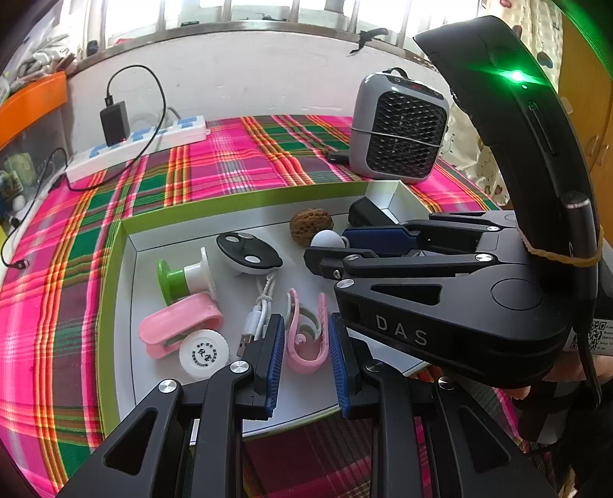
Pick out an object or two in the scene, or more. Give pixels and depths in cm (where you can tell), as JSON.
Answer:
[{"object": "grey fan heater", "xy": [399, 132], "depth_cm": 22.6}, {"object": "black oval disc", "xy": [250, 254], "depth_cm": 14.5}, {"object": "white power strip", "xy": [139, 144], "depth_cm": 26.4}, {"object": "pink holder", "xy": [178, 320], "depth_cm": 10.3}, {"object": "white USB cable", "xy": [259, 310]}, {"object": "white round cap", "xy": [204, 355], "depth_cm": 9.8}]

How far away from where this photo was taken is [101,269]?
5.54 inches

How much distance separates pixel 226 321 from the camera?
0.435ft

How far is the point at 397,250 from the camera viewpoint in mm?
144

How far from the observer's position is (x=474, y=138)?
0.546m

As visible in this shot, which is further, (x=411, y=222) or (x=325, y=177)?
(x=325, y=177)

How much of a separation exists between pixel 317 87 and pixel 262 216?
435mm

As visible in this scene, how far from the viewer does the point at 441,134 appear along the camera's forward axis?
8.92 inches

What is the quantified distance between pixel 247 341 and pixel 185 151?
286mm

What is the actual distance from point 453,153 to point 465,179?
37.0 centimetres

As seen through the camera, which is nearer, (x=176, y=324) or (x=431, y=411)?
(x=431, y=411)

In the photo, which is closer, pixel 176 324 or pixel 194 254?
pixel 176 324

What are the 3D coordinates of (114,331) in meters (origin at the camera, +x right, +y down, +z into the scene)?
(-0.106, 0.044, 0.094)

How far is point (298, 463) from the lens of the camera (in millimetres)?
83

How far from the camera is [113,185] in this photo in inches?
8.74

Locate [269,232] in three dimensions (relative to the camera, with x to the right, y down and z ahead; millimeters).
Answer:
(-29, -13, 186)

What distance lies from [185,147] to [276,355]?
0.329 m

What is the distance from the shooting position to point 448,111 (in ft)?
0.685
